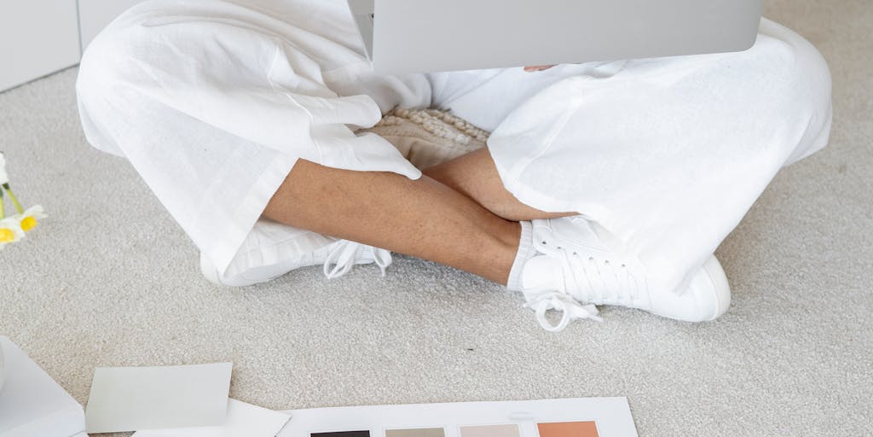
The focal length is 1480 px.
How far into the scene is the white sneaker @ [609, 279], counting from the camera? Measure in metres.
It's roughly 1.74 m from the lens.
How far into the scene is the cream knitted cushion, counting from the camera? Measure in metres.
It's roughly 1.83 m from the lens.
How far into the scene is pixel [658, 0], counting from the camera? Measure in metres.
It's roughly 1.38 m from the lens.
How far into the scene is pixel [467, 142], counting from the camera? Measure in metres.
It's roughly 1.84 m from the lens.
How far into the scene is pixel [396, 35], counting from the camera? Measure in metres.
It's roughly 1.35 m from the lens.
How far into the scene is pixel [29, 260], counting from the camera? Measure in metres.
It's roughly 1.79 m from the lens.
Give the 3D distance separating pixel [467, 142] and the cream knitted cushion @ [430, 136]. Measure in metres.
Looks like 0.05 m.
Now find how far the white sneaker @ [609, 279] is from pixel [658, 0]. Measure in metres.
Estimated: 0.45 m.
